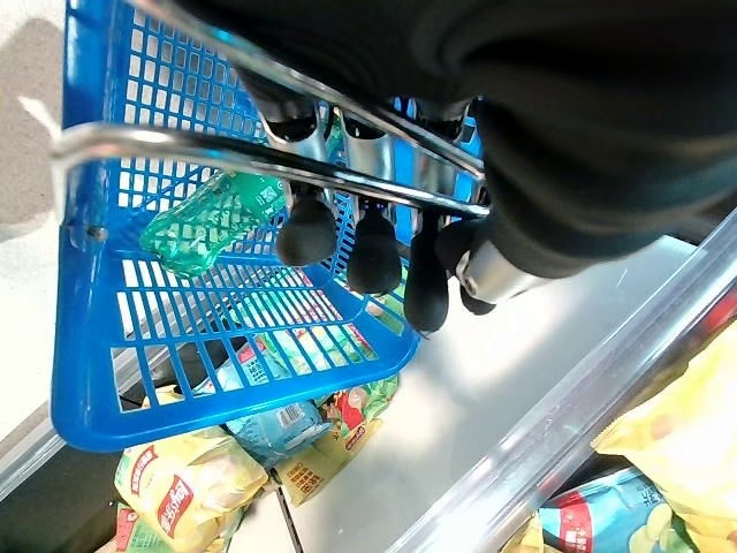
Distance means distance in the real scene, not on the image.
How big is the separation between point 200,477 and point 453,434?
0.375m

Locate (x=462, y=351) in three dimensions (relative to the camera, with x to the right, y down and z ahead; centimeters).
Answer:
(15.3, 9.8, 63.9)

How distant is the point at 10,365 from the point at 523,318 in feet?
2.803

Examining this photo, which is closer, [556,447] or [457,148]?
[457,148]

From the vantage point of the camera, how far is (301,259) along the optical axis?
124 mm

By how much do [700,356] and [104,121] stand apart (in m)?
0.454

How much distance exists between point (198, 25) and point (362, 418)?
573 millimetres

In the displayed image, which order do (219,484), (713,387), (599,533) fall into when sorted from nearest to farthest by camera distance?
(713,387), (599,533), (219,484)

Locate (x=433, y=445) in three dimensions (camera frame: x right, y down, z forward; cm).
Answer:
(9.3, 24.1, 58.7)

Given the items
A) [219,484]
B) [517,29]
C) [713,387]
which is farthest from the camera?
[219,484]

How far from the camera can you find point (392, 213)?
14.4 centimetres

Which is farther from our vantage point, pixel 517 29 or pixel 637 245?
pixel 637 245

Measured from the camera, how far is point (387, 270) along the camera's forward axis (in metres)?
0.130

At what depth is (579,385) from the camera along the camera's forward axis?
292 millimetres

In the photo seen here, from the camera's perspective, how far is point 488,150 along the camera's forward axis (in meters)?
0.067

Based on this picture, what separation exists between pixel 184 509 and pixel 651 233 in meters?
0.619

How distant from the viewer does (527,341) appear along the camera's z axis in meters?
0.588

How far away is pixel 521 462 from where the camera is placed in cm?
28.5

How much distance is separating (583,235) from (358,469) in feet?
2.135

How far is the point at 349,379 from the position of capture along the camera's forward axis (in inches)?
11.38

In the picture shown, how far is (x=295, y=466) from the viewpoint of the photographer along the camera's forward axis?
60.8 cm

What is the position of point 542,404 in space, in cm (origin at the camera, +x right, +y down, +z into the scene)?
(13.5, 8.7, 29.3)

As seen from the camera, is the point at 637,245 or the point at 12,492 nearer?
the point at 637,245
